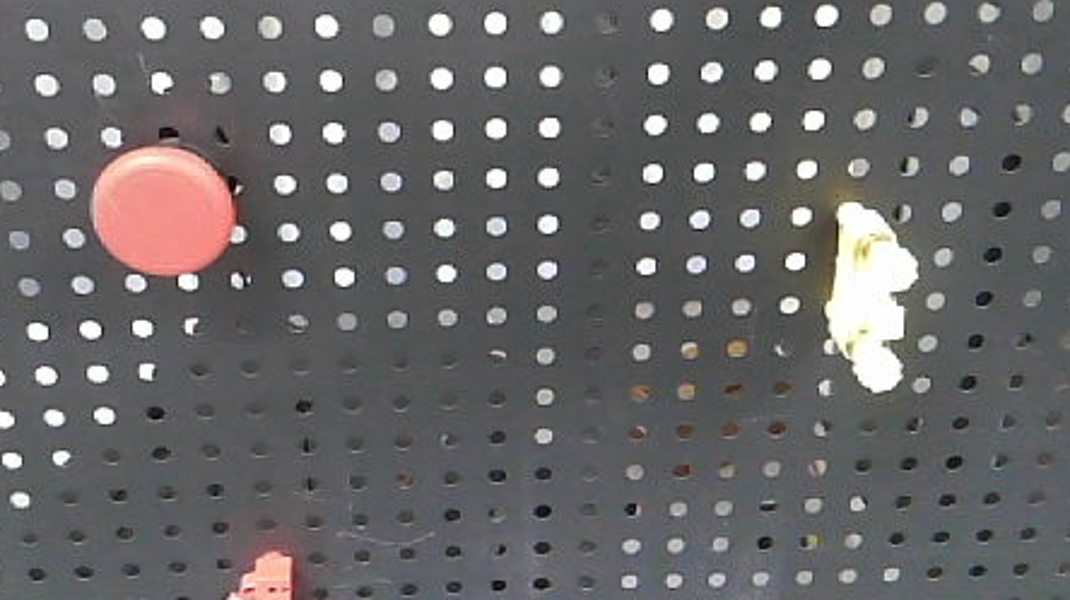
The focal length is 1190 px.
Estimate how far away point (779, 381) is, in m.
0.39
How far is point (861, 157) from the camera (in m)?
0.36
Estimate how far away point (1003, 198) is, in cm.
37.2
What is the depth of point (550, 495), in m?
0.41
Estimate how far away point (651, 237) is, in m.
0.37
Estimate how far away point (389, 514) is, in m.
0.41
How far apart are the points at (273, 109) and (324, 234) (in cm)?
4.2
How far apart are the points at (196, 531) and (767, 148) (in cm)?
22.9
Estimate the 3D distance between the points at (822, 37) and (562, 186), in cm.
8.7
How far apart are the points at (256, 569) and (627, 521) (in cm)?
13.1
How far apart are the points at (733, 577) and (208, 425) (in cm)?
19.4
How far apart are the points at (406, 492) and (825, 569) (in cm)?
15.6
